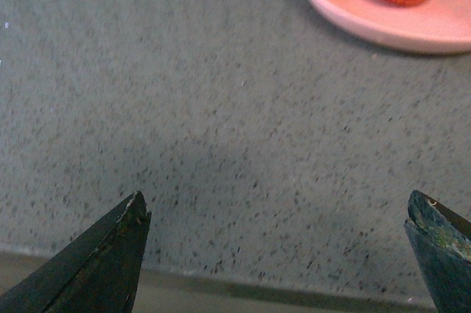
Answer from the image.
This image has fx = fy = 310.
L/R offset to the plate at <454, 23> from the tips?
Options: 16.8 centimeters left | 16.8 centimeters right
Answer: 16.8 centimeters right
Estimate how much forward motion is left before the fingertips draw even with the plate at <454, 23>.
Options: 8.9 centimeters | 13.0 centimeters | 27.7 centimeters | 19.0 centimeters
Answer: 19.0 centimeters
